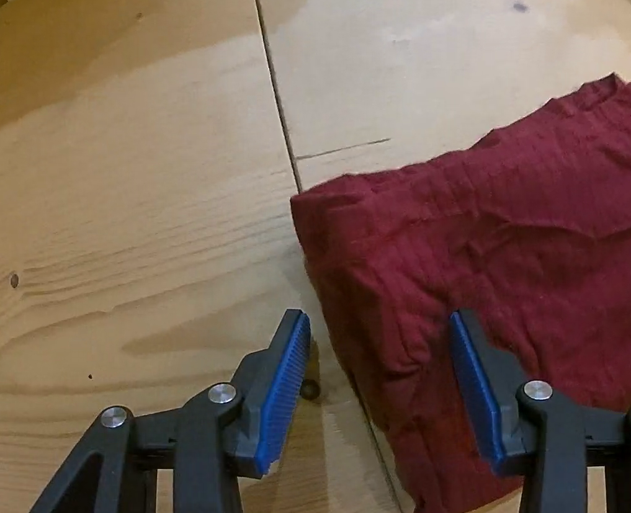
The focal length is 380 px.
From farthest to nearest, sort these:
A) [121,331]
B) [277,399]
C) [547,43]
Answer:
[547,43], [121,331], [277,399]

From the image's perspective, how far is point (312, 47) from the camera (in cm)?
16.6

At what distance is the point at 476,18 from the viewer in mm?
170

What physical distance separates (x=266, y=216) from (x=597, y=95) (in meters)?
0.18

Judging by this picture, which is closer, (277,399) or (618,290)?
(277,399)

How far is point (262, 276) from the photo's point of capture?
137 millimetres

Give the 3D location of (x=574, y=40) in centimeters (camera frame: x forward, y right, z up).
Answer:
(16.6, 15.2, 13.0)

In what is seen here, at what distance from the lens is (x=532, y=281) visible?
0.397 feet

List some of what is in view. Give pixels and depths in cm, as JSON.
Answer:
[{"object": "wooden table", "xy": [107, 183], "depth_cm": 15.1}, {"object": "dark red garment", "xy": [523, 270], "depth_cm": 12.1}]

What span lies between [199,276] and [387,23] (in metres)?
0.15

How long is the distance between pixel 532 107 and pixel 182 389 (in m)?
0.19

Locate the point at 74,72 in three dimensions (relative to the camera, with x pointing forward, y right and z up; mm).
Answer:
(172, -145, 99)

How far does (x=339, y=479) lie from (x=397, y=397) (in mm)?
39

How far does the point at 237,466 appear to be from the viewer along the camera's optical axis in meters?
0.07

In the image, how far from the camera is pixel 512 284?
0.12 meters

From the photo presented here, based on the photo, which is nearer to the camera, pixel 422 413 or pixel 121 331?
pixel 422 413

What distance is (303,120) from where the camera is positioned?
15.4 centimetres

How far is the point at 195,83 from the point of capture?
0.535ft
